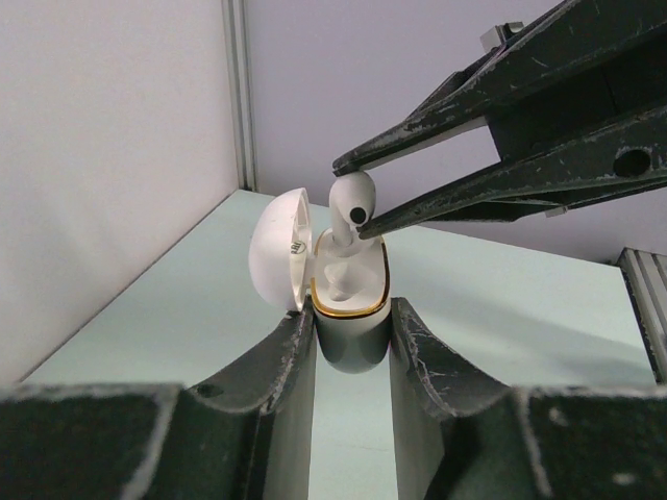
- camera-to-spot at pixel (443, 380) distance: 8.1cm
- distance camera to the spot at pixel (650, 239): 73.9cm
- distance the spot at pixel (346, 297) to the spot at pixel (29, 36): 49.7cm
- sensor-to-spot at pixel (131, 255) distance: 65.5cm
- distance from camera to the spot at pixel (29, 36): 45.5cm
